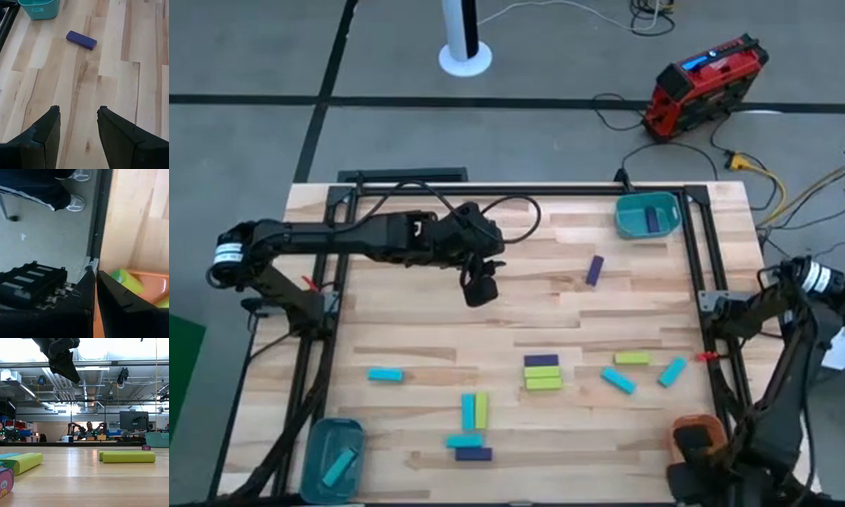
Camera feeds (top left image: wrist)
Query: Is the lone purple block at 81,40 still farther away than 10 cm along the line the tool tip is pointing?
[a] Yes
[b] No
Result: a
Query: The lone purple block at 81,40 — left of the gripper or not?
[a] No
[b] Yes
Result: a
